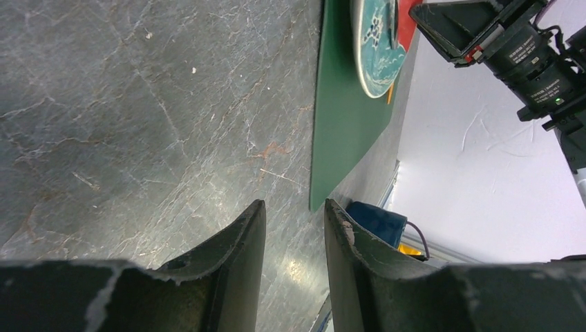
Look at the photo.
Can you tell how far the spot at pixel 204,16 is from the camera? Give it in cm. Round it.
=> Around 13cm
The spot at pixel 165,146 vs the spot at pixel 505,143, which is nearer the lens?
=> The spot at pixel 165,146
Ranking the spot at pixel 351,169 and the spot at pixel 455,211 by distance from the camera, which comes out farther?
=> The spot at pixel 455,211
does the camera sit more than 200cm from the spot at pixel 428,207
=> No
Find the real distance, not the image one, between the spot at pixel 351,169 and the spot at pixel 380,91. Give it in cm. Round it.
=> Around 12cm
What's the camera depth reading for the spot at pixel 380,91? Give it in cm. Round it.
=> Around 35cm
